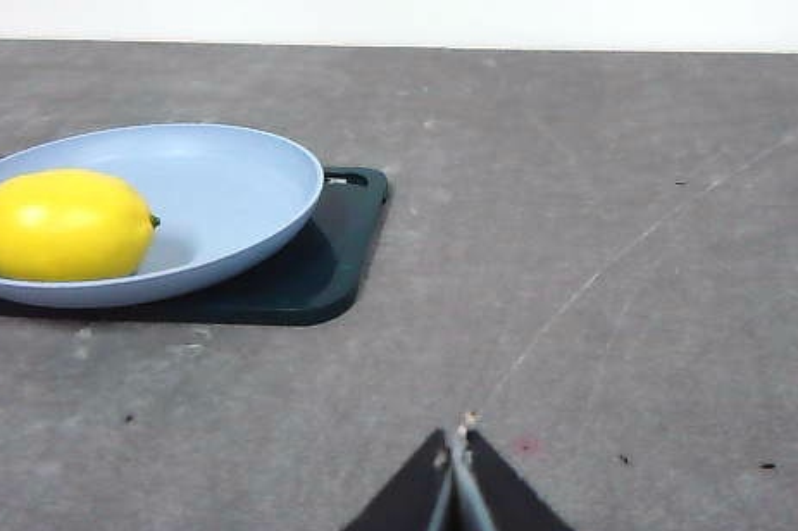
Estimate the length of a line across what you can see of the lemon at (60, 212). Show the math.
Actual size: about 5.1 cm
Endpoints: (60, 169), (60, 280)
Size in pixels = 280 - 169 = 111 px
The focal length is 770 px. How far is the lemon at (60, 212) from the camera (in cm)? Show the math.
Depth = focal length * actual size / size in pixels = 770 * 5.1 / 111 = 35.4 cm
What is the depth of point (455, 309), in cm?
37.4
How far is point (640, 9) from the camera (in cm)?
70.7
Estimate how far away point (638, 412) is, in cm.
31.2
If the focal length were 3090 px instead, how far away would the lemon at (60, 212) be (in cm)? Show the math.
Depth = focal length * actual size / size in pixels = 3090 * 5.1 / 111 = 142.0 cm
